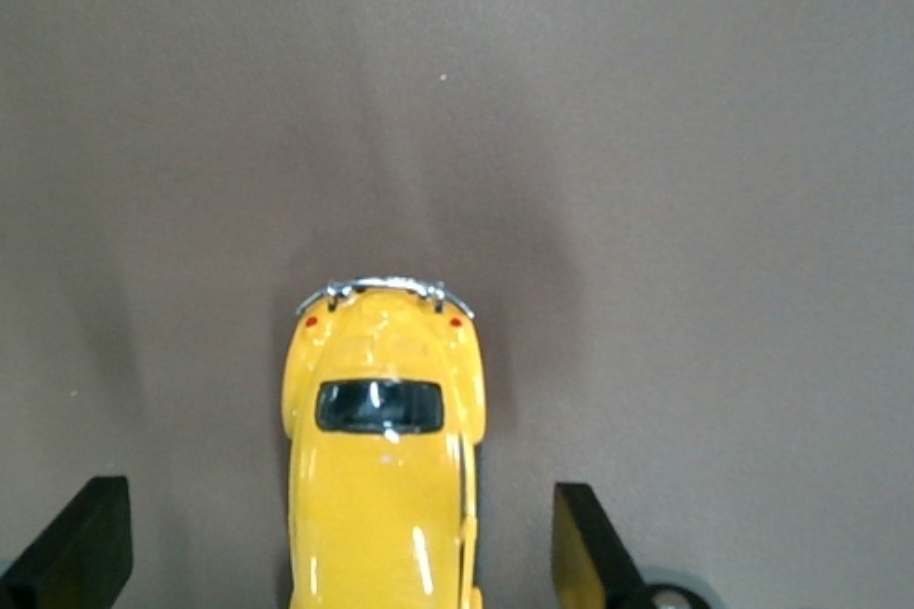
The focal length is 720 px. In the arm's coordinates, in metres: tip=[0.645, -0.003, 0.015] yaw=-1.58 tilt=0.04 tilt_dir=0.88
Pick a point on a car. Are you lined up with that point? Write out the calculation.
Car: pixel (382, 505)
Spot straight below the gripper: (348, 498)
Gap right in the picture ~ 0.008 m
Gap up in the picture ~ 0.005 m
Picture right, in the arm's axes = (cos(yaw), sin(yaw)) = (cos(-1.58), sin(-1.58)) = (-0.009, -1.000)
Picture up, in the arm's axes = (-sin(yaw), cos(yaw)) = (1.000, -0.009)
Move = gap right * picture right + gap up * picture up = 0.008 * (-0.009, -1.000) + 0.005 * (1.000, -0.009) = (0.005, -0.008) m
New position = tip + move = (0.645, -0.003) + (0.005, -0.008) = (0.650, -0.011) m
Length of the move = sqrt(0.005**2 + (-0.008)**2) = 0.009 m
Lined up (within 0.02 m)? 0.009 < 0.02, so yes
